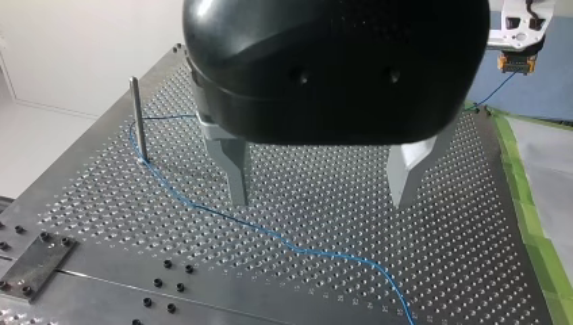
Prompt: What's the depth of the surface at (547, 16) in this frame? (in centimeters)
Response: 68.7 centimeters

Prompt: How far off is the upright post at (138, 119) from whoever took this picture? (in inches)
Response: 25.8 inches

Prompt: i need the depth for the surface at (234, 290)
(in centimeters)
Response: 54.0 centimeters

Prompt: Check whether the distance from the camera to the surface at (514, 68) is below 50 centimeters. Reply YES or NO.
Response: NO

